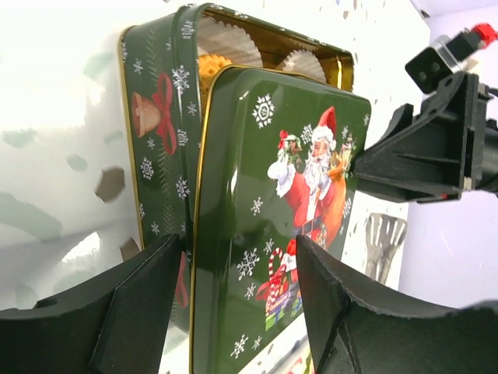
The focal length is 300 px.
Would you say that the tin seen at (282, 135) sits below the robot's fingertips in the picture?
no
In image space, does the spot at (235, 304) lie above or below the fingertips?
below
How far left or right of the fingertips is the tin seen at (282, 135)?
0.9 inches right
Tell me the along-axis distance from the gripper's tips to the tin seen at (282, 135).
about 1.6 inches
